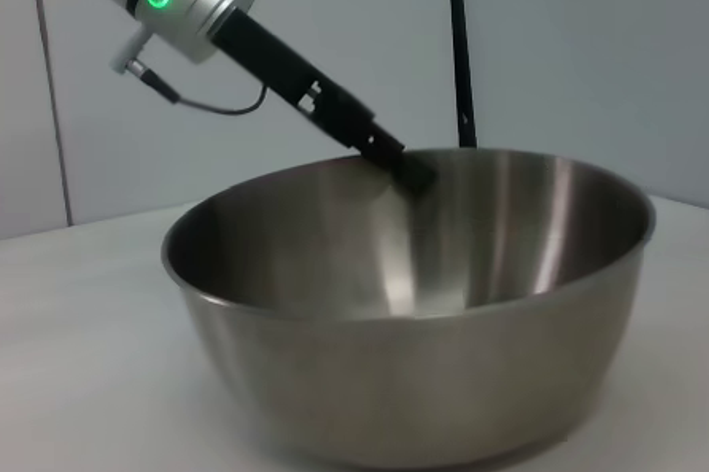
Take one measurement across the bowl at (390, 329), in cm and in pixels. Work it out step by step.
Real size ≈ 18.2 cm
Edges: (198, 331), (633, 290)
Apparent size = sqrt((633 - 198)^2 + (331 - 290)^2) = 437 px
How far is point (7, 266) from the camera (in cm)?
76.1
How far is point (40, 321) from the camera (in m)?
0.628
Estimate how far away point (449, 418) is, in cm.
37.4
